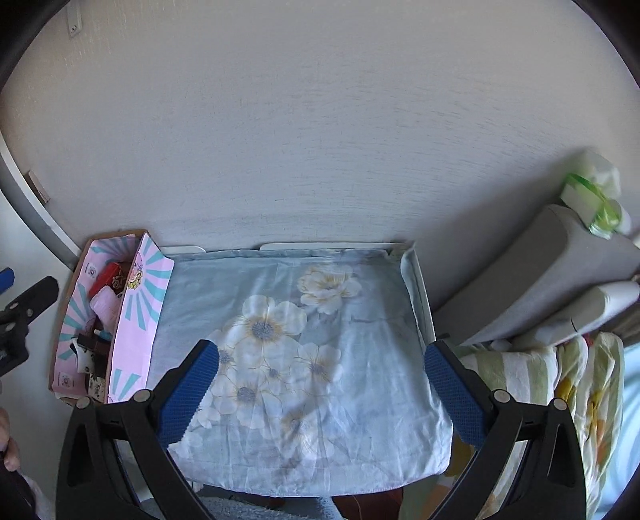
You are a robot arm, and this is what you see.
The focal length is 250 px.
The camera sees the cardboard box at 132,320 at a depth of 28.9 centimetres.
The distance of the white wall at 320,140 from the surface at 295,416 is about 34.7 centimetres.
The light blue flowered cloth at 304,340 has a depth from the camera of 35.5 centimetres.
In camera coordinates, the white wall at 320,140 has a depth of 24.0 centimetres.
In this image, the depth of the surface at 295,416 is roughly 29.4 centimetres.
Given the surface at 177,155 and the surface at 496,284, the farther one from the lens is the surface at 496,284.
